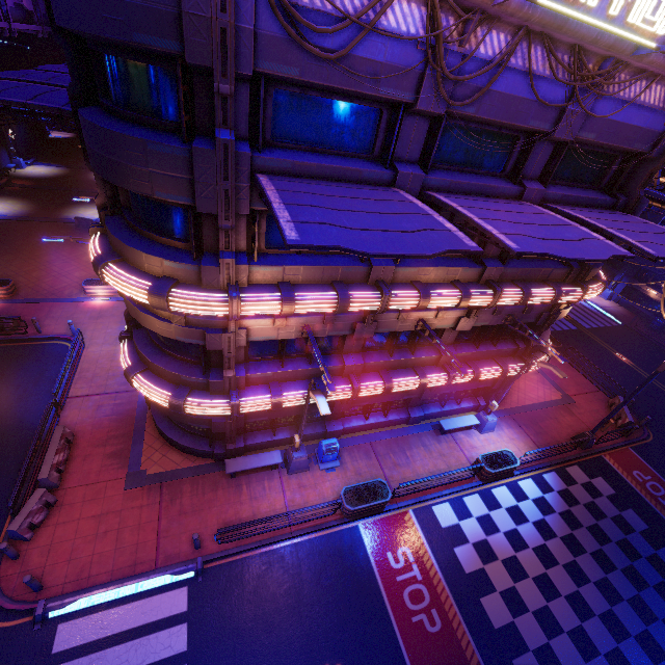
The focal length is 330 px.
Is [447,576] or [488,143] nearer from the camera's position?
[488,143]

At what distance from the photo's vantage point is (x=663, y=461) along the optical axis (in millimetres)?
20656

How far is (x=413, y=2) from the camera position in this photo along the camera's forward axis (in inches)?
278

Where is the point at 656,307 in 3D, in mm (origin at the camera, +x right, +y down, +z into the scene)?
(34922, -2747, 35875)

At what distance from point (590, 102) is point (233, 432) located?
17003 millimetres

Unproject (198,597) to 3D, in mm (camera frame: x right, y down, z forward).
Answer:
(-4703, 9350, 11711)

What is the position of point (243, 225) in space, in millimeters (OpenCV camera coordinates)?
(-2574, -3086, 9633)

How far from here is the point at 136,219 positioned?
33.7ft

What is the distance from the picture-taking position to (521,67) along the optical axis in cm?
858

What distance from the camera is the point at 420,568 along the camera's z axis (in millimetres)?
13648

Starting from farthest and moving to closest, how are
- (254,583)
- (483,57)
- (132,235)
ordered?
(254,583) → (132,235) → (483,57)

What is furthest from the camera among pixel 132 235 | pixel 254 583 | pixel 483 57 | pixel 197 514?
pixel 197 514

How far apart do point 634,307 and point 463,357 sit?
34.1 m

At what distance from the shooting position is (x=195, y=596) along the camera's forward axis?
38.4ft

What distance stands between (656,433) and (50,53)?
49.5 meters

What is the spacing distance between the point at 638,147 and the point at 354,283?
1111cm

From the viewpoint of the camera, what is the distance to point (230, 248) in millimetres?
9352

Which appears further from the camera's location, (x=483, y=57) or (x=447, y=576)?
(x=447, y=576)

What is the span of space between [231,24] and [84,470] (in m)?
16.6

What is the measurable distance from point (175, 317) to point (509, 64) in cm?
1171

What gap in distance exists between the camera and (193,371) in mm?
12422

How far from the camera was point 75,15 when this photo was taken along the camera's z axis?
6738 millimetres

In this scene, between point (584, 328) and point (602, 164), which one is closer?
point (602, 164)
